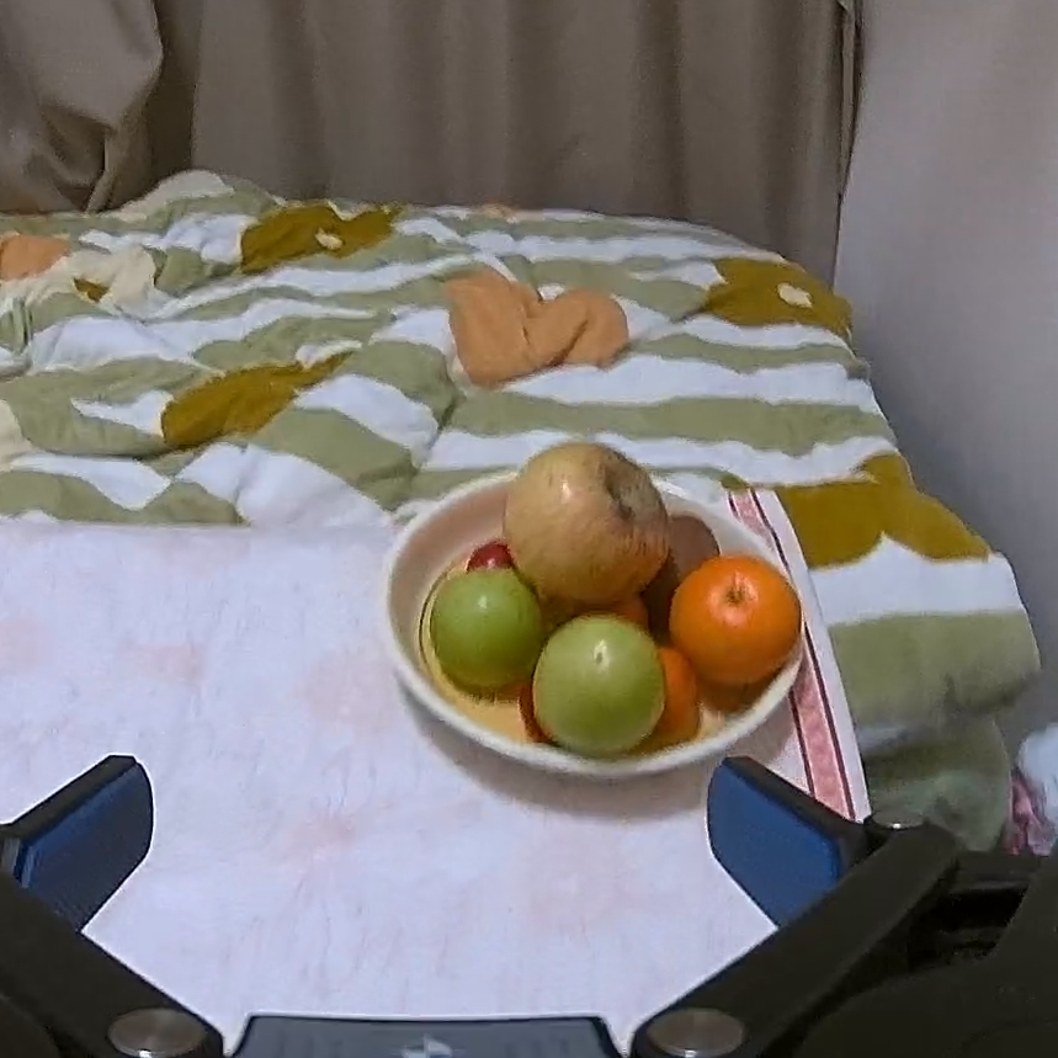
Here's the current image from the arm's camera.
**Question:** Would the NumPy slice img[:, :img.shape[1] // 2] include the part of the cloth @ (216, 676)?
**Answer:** Yes

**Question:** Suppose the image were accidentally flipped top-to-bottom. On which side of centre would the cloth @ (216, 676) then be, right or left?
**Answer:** Left

